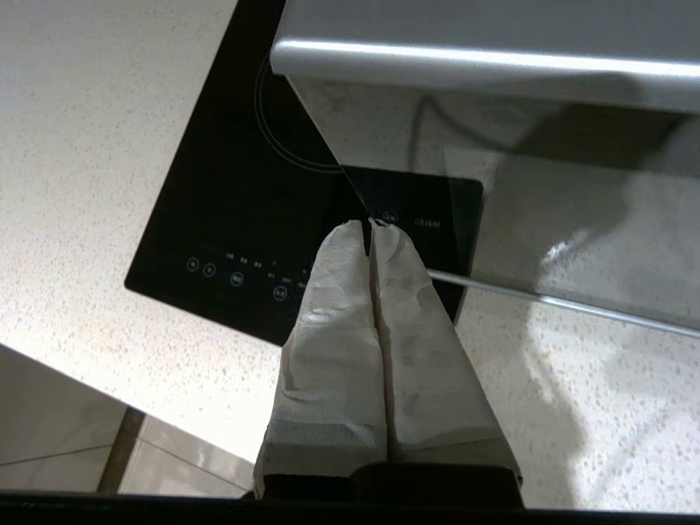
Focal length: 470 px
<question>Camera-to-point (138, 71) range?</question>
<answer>51.7 cm from the camera.</answer>
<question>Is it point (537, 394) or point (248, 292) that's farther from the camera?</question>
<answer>I'd go with point (248, 292).</answer>
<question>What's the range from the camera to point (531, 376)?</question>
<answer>Roughly 34.5 cm.</answer>
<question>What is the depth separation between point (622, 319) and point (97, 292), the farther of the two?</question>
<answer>12.8 cm more distance.</answer>
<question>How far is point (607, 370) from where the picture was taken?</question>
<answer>33.5 cm from the camera.</answer>
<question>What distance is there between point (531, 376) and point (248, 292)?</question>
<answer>About 23.8 cm.</answer>
